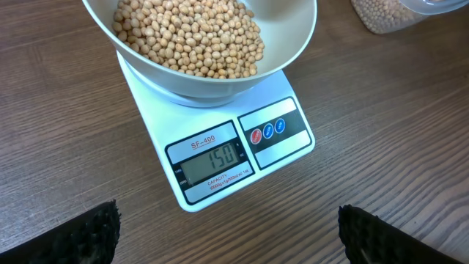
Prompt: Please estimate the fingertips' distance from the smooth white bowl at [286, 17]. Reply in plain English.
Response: Straight-line range from the fingertips to the smooth white bowl at [286, 17]: 18.5cm.

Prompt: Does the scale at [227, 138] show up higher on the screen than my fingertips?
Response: Yes.

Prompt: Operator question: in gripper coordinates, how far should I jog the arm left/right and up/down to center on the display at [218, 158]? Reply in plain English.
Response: The sideways and vertical offset from the gripper's axis to the display at [218, 158] is 1.4cm left and 4.5cm down.

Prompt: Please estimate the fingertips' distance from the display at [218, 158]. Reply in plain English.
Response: Straight-line range from the fingertips to the display at [218, 158]: 12.4cm.

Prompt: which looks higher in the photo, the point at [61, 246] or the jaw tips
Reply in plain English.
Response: The jaw tips are higher in the photo.

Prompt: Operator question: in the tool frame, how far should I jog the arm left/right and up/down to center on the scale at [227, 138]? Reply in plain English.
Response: The in-plane displacement from the gripper axis to the scale at [227, 138] amounts to 0.7cm left and 3.1cm down.

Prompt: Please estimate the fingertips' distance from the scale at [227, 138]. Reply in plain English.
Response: Straight-line range from the fingertips to the scale at [227, 138]: 13.1cm.

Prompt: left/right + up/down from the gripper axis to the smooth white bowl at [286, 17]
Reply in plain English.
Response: The sideways and vertical offset from the gripper's axis to the smooth white bowl at [286, 17] is 4.6cm right and 7.2cm up.

